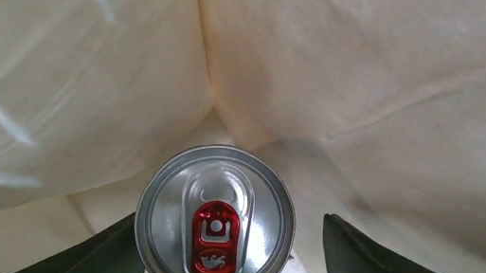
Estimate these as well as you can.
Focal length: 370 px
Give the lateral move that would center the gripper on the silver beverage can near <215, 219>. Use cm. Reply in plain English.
About 0.5 centimetres to the left, I think.
